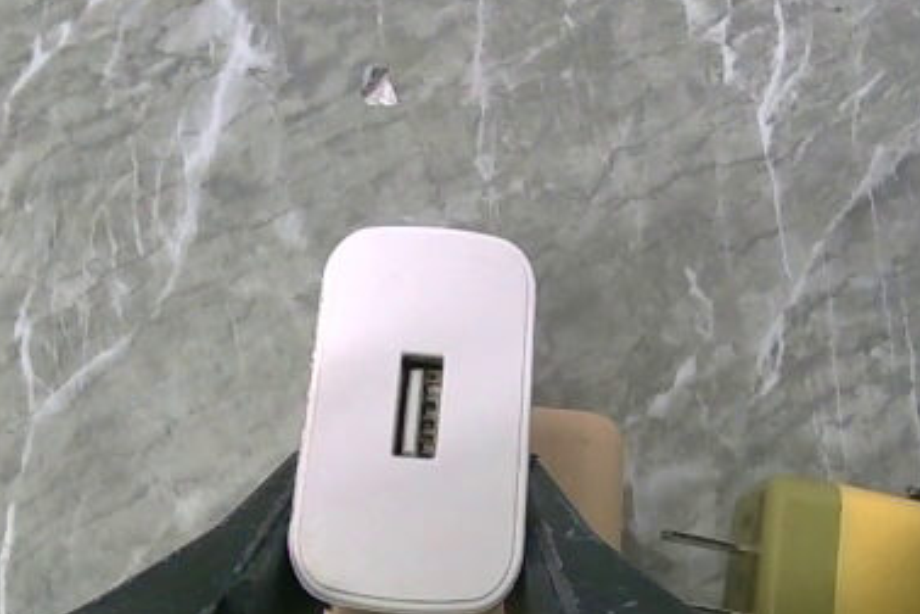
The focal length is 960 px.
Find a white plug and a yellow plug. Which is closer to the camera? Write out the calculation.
White plug: pixel (410, 478), depth ≈ 11.0 cm
Yellow plug: pixel (848, 576), depth ≈ 17.1 cm
Depths: 11.0 < 17.1
Closer to the camera: white plug
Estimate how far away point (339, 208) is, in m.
0.249
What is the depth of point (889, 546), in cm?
17.3
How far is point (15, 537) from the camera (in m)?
0.219
